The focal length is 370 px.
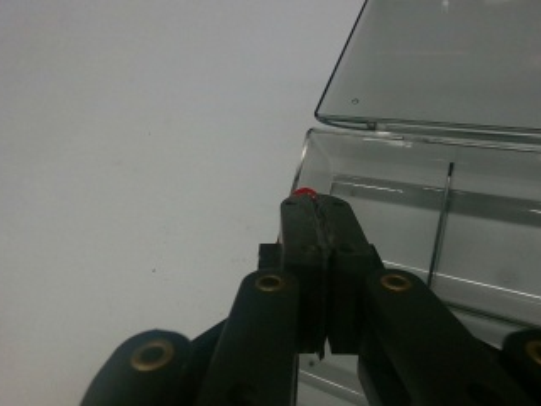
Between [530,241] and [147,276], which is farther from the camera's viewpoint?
[147,276]

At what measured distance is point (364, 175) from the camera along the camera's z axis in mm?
194

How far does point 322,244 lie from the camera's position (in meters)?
0.08

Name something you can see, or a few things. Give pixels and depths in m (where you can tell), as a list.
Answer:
- clear lid [496, 60]
- box [472, 246]: 0.164 m

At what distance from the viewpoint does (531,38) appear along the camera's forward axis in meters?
0.18

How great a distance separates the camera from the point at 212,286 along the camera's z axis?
216 millimetres

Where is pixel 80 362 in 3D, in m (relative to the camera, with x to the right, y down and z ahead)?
(-0.124, 0.105, 0.241)

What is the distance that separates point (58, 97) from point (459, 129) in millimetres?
339

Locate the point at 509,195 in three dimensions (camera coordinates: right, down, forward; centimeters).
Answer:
(10.9, -0.3, 16.3)

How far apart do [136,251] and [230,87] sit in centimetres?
12.9

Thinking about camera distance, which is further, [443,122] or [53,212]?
[53,212]

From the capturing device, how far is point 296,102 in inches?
9.00

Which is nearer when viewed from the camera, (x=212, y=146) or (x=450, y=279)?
(x=450, y=279)

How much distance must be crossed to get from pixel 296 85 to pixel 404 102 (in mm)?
86

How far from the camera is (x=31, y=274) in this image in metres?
0.28

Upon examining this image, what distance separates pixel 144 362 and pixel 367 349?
0.04 meters

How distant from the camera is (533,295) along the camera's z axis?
15.0cm

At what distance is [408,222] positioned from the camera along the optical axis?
0.18m
